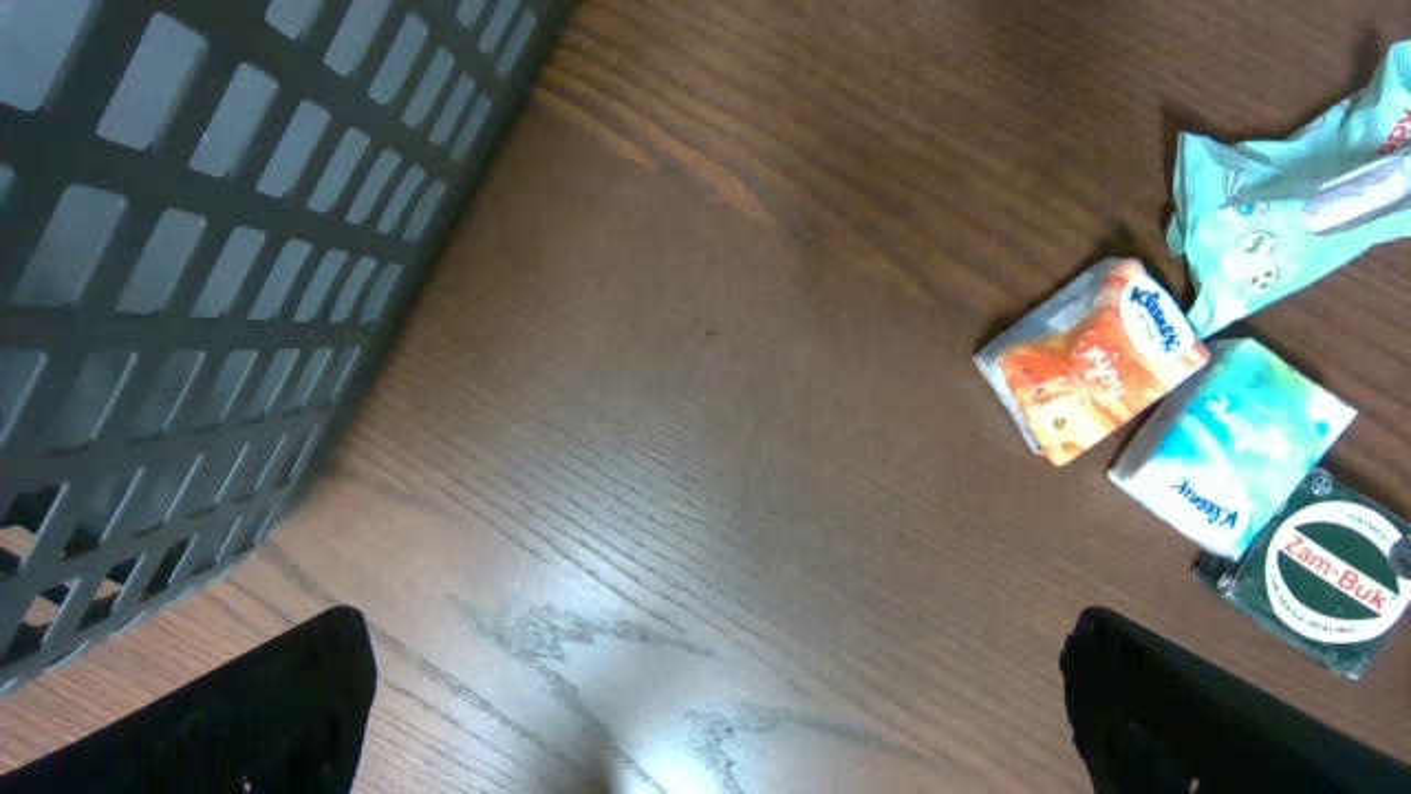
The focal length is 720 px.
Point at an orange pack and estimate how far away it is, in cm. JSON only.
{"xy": [1099, 351], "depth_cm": 27.4}
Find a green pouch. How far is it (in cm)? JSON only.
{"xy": [1290, 201], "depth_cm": 26.3}
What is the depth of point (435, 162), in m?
0.258
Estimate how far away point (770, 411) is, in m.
0.317
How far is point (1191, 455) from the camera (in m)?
0.277
